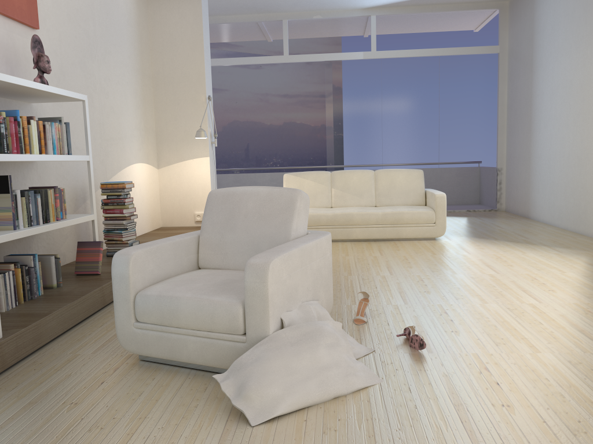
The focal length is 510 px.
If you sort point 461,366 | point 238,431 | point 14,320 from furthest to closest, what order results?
point 14,320 > point 461,366 > point 238,431

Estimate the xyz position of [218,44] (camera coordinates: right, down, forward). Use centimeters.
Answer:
(-216, -489, 1411)

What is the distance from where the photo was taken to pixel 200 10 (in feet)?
21.6

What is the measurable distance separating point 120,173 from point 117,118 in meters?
0.60

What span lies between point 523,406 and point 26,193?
120 inches

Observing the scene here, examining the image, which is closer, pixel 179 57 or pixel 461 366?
pixel 461 366

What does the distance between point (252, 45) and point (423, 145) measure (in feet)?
24.9

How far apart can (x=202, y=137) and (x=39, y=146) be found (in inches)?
114

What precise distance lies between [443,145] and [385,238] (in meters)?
3.62

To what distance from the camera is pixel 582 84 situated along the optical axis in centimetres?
618

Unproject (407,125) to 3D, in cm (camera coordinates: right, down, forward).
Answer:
(197, -172, 911)

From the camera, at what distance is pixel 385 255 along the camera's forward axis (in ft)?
17.4

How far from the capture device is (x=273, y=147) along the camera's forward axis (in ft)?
49.0

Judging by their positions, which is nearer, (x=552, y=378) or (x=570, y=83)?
(x=552, y=378)

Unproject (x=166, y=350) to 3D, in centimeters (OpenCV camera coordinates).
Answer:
(-64, 64, 254)

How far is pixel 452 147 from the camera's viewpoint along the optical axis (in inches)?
358

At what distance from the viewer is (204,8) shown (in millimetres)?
6705

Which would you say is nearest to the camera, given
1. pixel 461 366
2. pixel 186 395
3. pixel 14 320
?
pixel 186 395

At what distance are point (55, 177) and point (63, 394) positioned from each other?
258cm

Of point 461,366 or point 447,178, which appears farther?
point 447,178

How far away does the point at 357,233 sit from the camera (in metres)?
6.22

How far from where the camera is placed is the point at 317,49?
633 inches

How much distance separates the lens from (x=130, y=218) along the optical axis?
15.6 ft
